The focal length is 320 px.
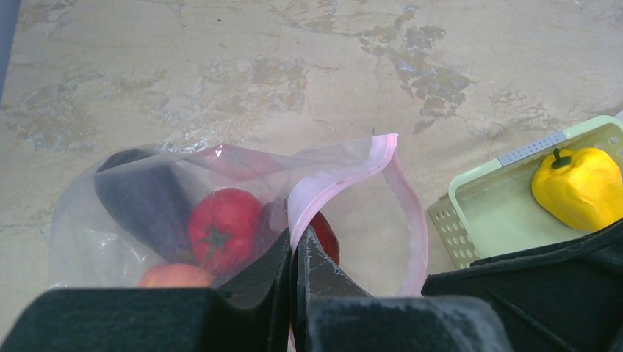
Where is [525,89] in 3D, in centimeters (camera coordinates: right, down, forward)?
(28.9, -12.4, 43.2)

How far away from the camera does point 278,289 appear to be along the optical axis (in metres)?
0.08

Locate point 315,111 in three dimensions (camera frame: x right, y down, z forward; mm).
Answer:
(-1, -88, 412)

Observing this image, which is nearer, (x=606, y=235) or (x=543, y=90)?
(x=606, y=235)

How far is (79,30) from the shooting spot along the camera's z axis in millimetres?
434

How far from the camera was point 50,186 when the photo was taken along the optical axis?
1.225 feet

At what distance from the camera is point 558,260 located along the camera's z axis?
0.427ft

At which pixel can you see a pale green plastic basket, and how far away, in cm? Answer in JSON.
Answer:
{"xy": [485, 221], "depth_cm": 37.7}

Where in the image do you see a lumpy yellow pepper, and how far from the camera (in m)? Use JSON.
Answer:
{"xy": [577, 183], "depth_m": 0.324}

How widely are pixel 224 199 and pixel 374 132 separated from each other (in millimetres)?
211

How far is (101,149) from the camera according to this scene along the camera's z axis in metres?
0.39

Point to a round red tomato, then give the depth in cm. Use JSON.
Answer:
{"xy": [221, 226], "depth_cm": 28.3}

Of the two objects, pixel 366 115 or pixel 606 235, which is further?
pixel 366 115

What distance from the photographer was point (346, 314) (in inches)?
1.23

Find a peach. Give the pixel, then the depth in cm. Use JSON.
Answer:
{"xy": [173, 276], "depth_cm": 27.9}

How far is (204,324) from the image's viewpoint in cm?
3.1

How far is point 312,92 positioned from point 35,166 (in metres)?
0.35

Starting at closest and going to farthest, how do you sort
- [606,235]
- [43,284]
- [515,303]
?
[606,235] < [515,303] < [43,284]

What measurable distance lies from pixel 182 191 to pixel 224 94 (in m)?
0.15

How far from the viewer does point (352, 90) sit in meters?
0.42

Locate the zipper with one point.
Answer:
[350,180]

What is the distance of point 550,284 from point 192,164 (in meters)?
0.35

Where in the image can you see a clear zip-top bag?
[87, 221]
